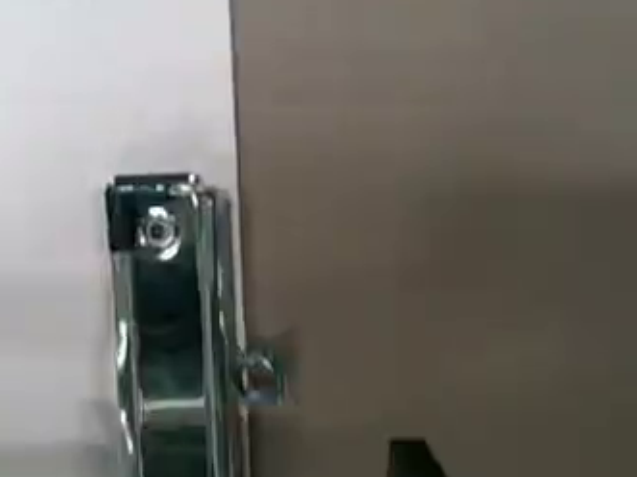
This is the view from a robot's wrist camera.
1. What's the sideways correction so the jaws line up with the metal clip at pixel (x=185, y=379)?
Roughly 0.2 centimetres right for the metal clip at pixel (x=185, y=379).
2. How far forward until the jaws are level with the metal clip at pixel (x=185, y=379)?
1.4 centimetres from the fingertips.
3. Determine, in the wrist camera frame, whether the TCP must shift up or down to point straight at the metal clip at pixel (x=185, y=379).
Nudge it up.
